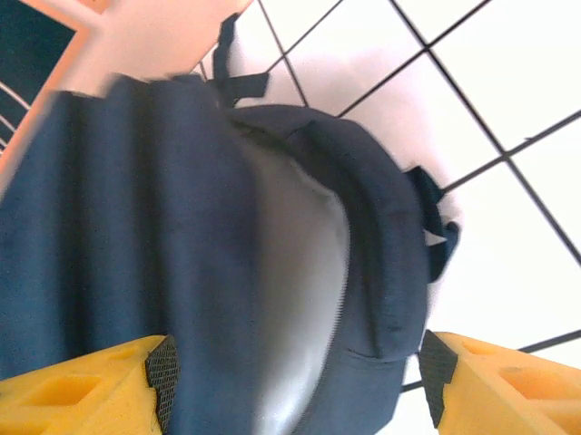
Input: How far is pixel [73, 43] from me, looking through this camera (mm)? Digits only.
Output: 398
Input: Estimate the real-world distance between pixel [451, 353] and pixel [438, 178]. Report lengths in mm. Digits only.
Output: 178
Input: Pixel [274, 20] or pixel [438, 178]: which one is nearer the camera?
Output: pixel [438, 178]
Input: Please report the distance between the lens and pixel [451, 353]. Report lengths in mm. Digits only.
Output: 76
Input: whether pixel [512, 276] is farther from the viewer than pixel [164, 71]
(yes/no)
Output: no
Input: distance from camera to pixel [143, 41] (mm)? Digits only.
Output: 414
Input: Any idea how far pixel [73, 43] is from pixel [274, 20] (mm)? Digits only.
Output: 230
